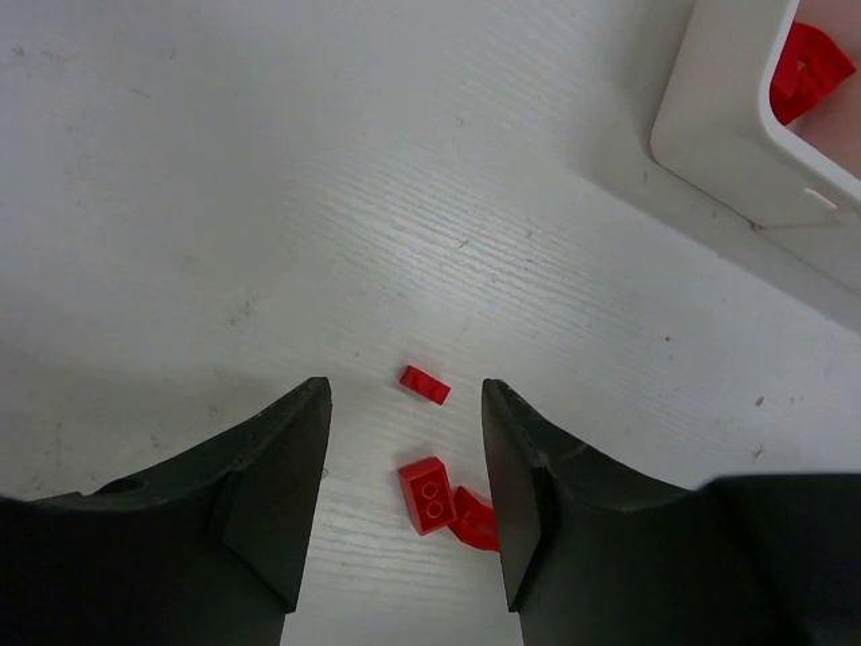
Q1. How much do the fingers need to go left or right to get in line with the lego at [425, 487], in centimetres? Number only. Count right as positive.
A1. 0.3

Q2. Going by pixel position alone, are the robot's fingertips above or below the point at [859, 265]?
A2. below

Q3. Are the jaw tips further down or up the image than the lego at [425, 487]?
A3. up

